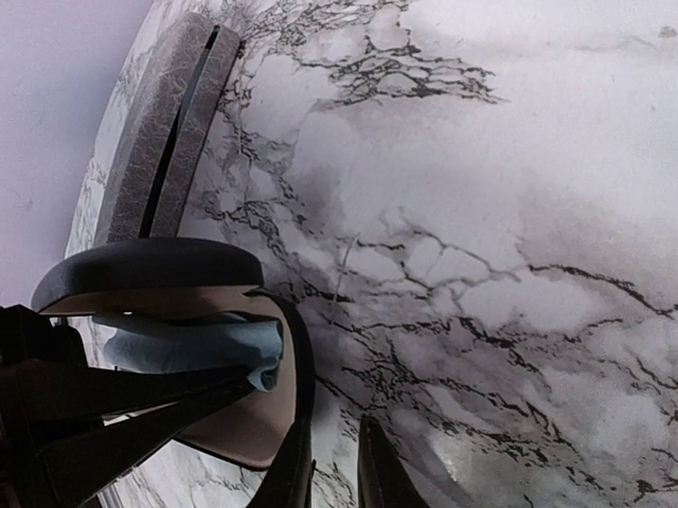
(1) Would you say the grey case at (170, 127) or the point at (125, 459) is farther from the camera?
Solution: grey case at (170, 127)
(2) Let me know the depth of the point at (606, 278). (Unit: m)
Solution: 0.066
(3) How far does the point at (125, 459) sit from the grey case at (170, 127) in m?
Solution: 0.158
